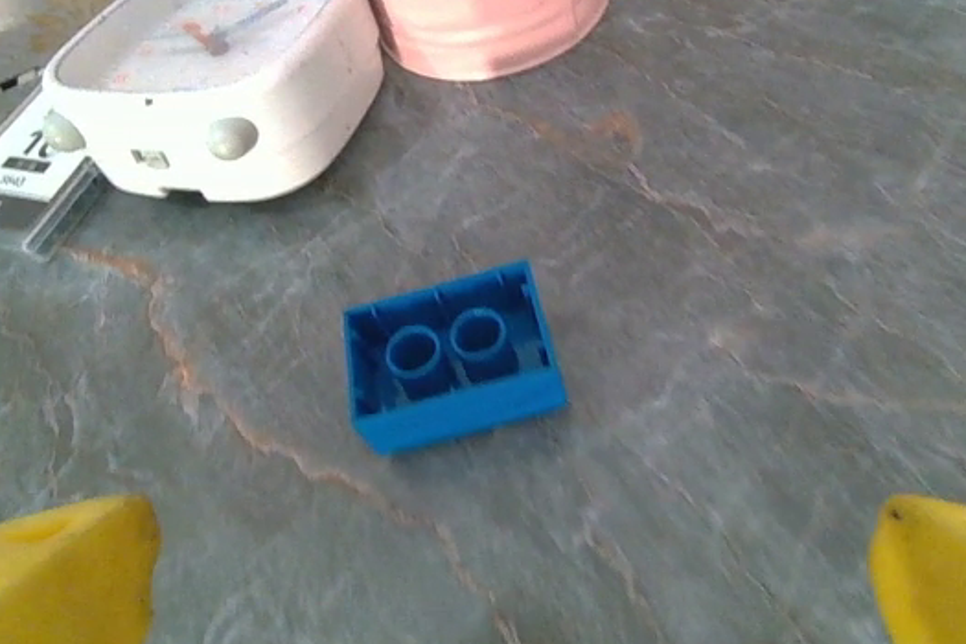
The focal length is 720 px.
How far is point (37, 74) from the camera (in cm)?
33.8
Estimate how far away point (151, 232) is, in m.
0.239
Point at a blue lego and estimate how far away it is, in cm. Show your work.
Pixel: (451, 359)
Endpoints: (426, 289), (466, 434)
Span in pixels = √((466 - 426)² + (434 - 289)²) = 150 px
Actual span ≈ 3.6 cm
Distance from the camera = focal length × actual span / span in pixels = 720 × 3.6 / 150 = 17.3 cm
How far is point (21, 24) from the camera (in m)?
0.360
